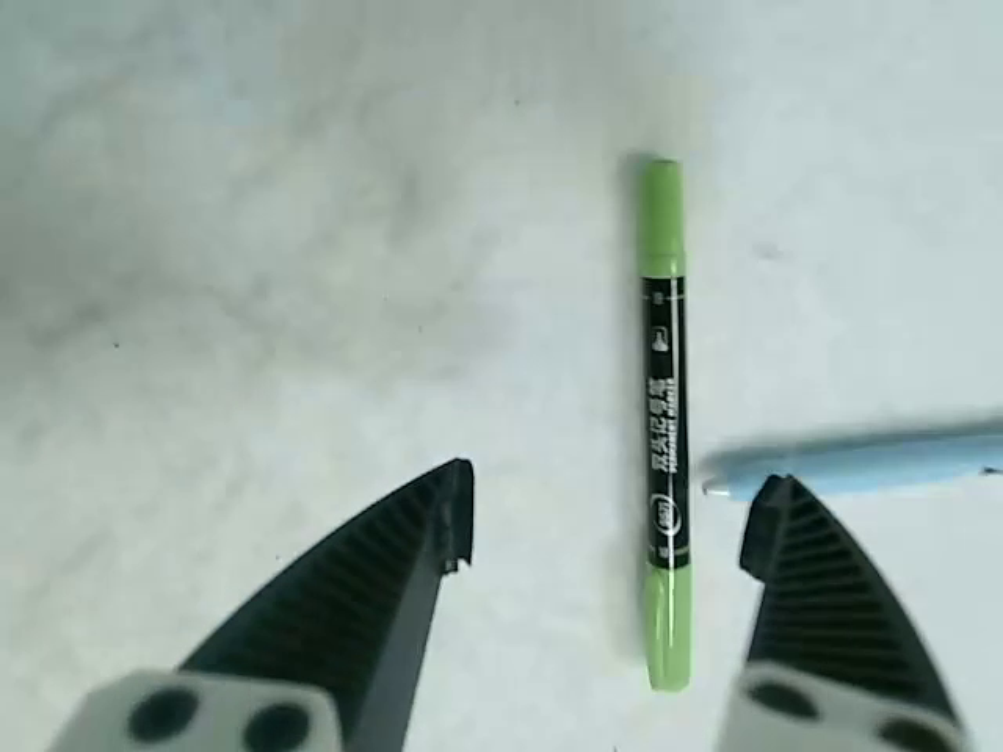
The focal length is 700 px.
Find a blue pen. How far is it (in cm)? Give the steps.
Pixel: (862, 461)
Endpoints: (851, 445), (856, 490)
Apparent size = sqrt((856 - 851)^2 + (490 - 445)^2) = 45 px
True size: about 1.3 cm
Distance = focal length * true size / apparent size = 700 * 1.3 / 45 = 20.2 cm
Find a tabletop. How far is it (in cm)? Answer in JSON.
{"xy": [237, 235], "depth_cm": 15.6}
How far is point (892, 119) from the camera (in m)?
0.175
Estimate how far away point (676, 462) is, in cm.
18.5
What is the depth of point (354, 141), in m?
0.155
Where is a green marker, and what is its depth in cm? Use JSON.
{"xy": [666, 425], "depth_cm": 18.3}
